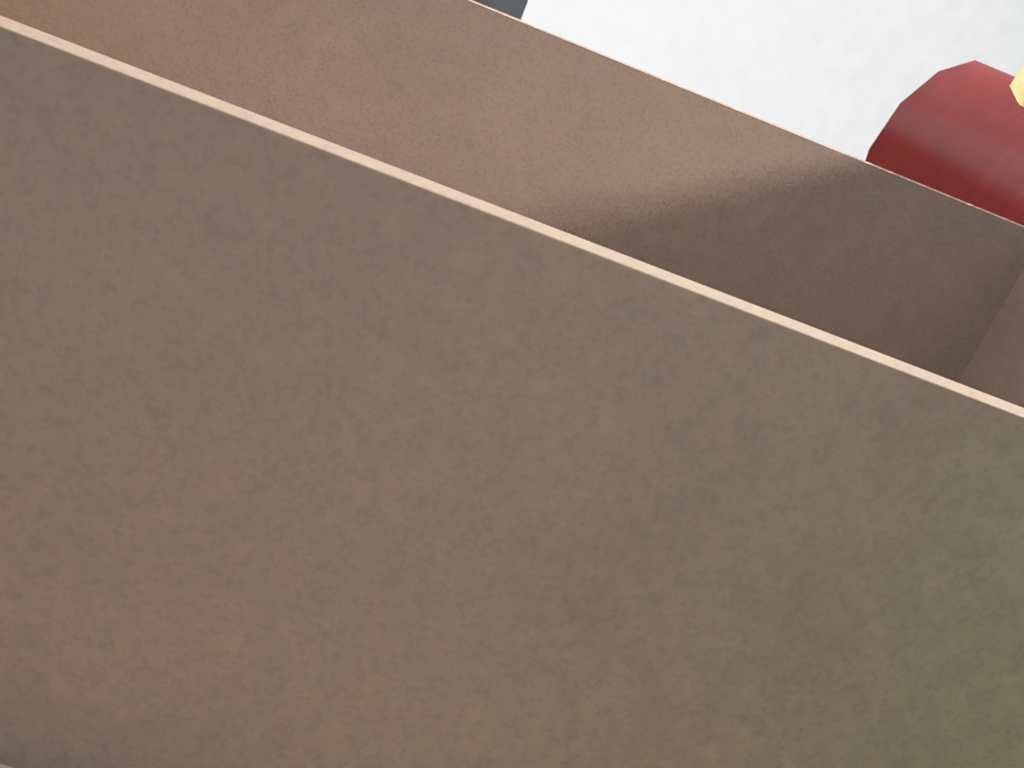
Prompt: What's the camera's distance to point <718, 580>?
Response: approximately 0.193 m

Prompt: I'm trying to figure out if point <371, 372> or point <486, 1> is closer to the camera. Which?
Response: point <371, 372>

Prompt: Tell me the distance from the viewpoint to point <605, 308>.
Response: approximately 0.175 m

